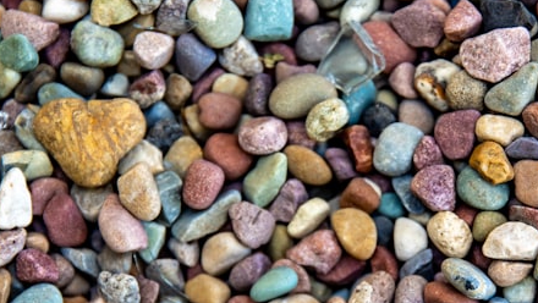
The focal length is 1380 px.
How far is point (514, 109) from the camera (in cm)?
41.6
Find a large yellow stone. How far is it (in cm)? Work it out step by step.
Location: (89, 136)
Edges: (34, 136), (143, 136)
Apparent span = 143 - 34 = 109 px
True span ≈ 3.3 cm
Distance from the camera = focal length × true span / apparent span = 1380 × 3.3 / 109 = 41.8 cm
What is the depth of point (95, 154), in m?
0.418
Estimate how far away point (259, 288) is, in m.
0.418
